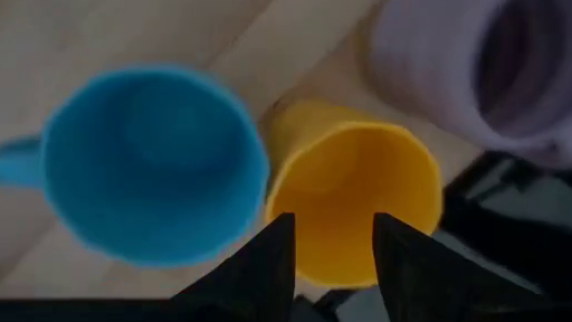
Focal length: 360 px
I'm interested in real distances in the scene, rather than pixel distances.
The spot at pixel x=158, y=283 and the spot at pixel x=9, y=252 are 9.7 cm apart.
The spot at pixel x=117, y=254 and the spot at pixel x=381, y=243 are 10.6 cm apart.
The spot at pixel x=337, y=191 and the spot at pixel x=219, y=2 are 13.9 cm apart.
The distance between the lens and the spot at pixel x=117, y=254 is 14.5 cm.
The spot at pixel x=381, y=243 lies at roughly 9.3 cm from the camera.
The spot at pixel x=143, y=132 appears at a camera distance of 22.0 cm.
